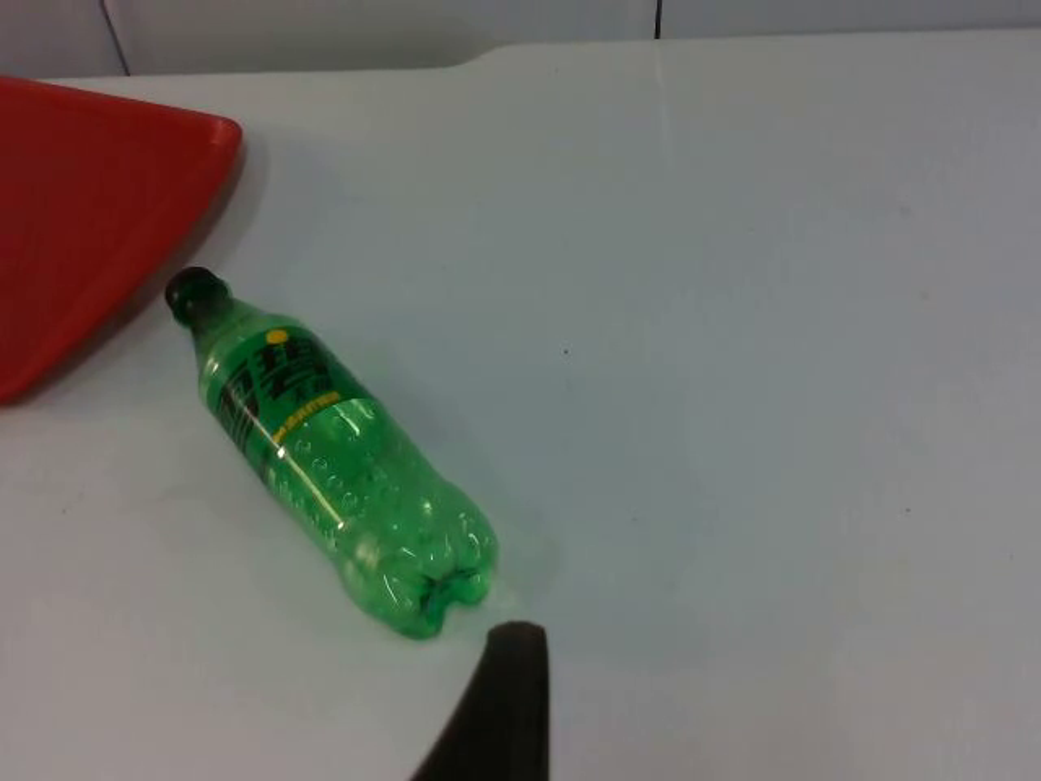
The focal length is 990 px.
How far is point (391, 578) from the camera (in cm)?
40.7
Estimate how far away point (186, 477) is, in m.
0.489
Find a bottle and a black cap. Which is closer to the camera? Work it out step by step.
Bottle: at (410, 545), depth ~ 40.8 cm
Black cap: at (192, 285), depth ~ 52.0 cm
Comparison: 40.8 < 52.0
Closer to the camera: bottle
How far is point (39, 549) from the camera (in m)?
0.466
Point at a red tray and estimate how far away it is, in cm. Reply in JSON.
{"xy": [106, 178], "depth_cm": 63.4}
